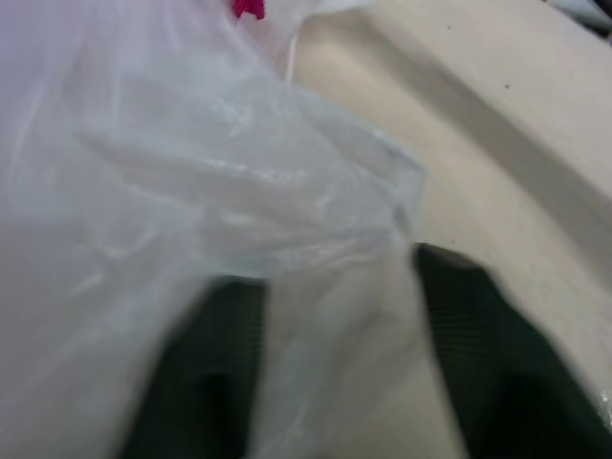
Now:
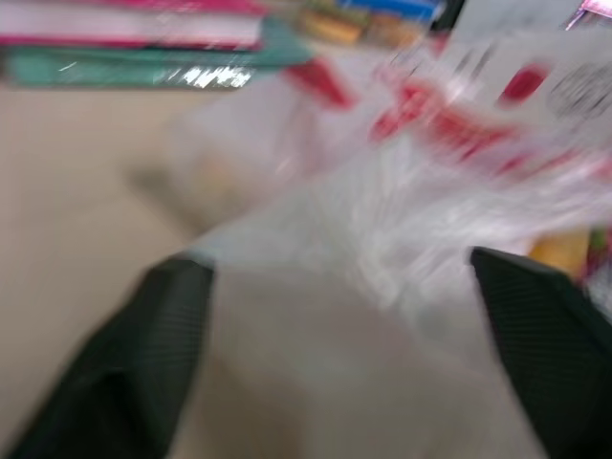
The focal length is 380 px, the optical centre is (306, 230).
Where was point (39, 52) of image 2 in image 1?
out of view
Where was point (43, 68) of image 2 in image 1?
out of view
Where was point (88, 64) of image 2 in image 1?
out of view
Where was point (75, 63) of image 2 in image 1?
out of view
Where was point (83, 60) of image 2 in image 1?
out of view
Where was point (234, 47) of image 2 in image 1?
out of view
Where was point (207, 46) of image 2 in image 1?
out of view
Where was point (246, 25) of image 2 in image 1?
out of view
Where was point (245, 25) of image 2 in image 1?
out of view
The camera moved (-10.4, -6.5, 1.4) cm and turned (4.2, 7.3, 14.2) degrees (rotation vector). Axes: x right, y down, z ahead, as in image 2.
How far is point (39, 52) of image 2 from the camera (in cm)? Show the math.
Same point in image 1: out of view, so can't triangulate
Depth: about 26.8 cm
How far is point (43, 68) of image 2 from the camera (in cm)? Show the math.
Same point in image 1: out of view, so can't triangulate
Depth: about 26.9 cm
